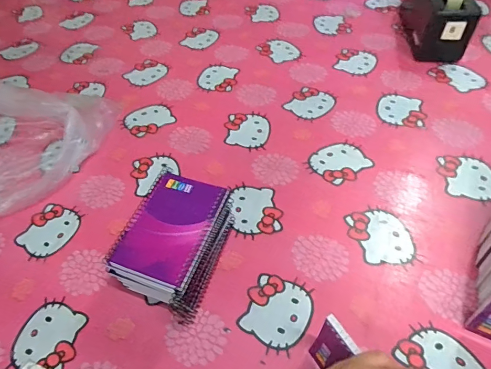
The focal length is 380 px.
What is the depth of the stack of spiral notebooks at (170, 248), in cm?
45.2
